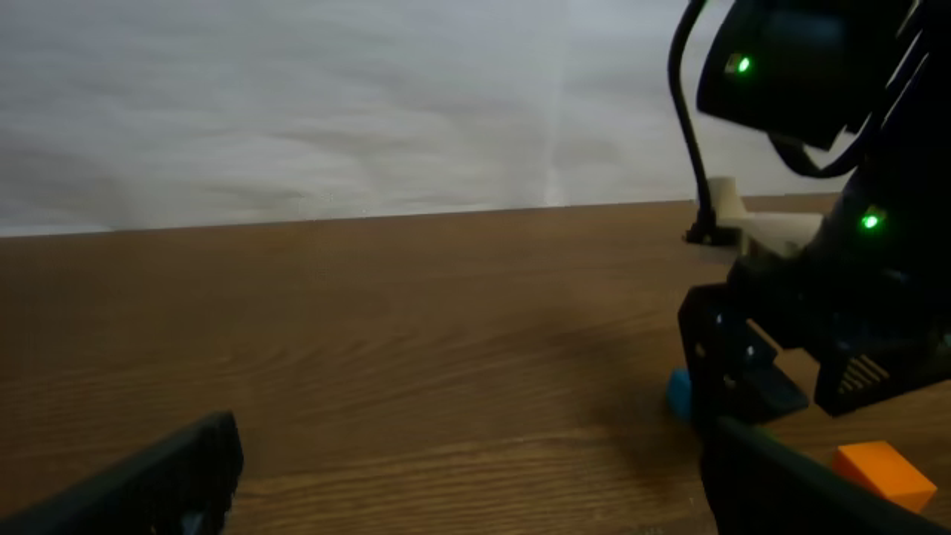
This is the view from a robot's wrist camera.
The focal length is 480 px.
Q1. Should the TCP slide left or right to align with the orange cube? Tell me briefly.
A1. Hmm, right.

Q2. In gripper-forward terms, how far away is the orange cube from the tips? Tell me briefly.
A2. Still 4.0 inches.

